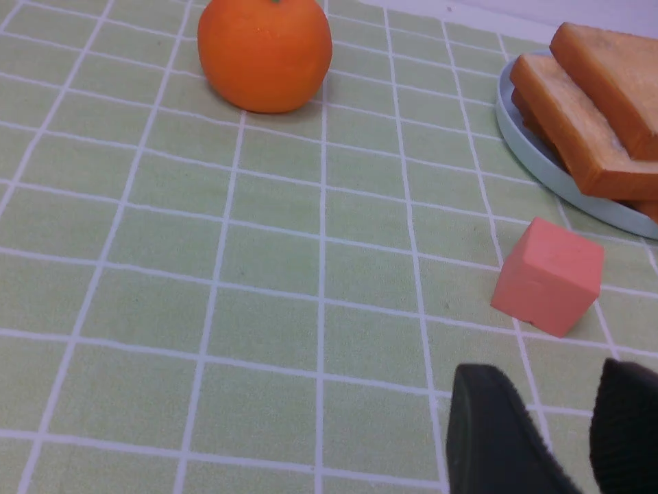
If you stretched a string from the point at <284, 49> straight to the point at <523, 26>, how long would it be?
around 300 millimeters

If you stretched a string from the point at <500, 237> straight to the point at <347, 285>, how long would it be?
around 102 millimeters

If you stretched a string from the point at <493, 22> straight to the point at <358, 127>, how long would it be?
around 224 millimeters

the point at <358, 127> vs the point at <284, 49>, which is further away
the point at <358, 127>

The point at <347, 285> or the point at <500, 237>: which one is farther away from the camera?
the point at <500, 237>

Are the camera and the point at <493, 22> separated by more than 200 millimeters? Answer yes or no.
yes

